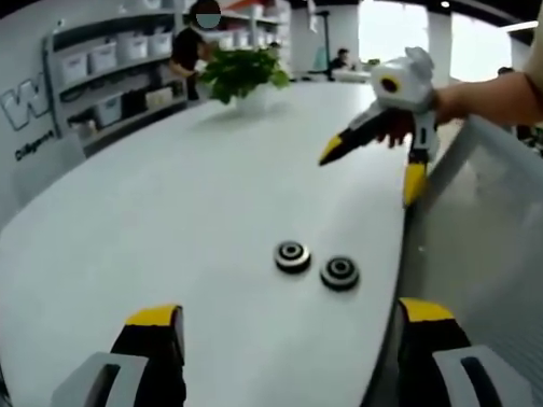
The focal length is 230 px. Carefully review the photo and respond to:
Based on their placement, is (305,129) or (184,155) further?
(305,129)

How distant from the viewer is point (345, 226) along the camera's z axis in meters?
0.318

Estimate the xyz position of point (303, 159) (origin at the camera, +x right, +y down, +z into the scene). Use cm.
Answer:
(7.1, -9.8, 50.5)

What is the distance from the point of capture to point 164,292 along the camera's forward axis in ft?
0.829

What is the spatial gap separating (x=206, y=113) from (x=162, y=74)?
190.4 centimetres

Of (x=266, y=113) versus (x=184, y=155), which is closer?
(x=184, y=155)

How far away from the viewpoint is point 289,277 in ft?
0.853

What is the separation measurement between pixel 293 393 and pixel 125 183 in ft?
1.937

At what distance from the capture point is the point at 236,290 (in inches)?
9.91

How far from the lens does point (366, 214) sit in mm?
332

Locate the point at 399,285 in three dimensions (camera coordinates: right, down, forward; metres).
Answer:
(0.164, 0.108, 0.251)

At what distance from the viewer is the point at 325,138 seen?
60.7cm

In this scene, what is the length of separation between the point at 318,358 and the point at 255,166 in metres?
0.402

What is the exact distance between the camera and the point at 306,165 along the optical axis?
1.577 feet

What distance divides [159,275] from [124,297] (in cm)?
6.4

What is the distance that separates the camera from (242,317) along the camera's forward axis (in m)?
0.223

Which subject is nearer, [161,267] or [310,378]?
[310,378]

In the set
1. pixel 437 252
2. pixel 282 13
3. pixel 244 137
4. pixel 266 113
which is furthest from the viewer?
pixel 282 13

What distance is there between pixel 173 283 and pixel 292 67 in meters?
4.902

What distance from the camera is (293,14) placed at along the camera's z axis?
3.519m

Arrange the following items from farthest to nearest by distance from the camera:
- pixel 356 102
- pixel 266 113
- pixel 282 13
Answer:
pixel 282 13
pixel 356 102
pixel 266 113

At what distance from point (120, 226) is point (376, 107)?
0.483 m

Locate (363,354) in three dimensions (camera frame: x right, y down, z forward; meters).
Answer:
(0.085, 0.145, 0.171)
